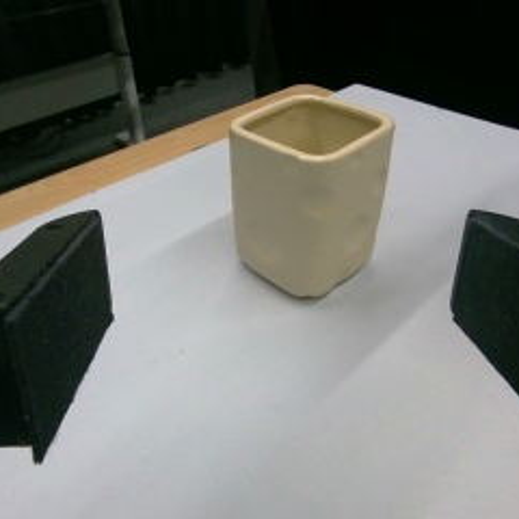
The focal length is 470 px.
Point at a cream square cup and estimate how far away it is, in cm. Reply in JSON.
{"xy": [310, 174], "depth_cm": 25.3}
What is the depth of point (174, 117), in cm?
216.1
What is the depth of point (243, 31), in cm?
254.6
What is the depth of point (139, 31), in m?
2.161
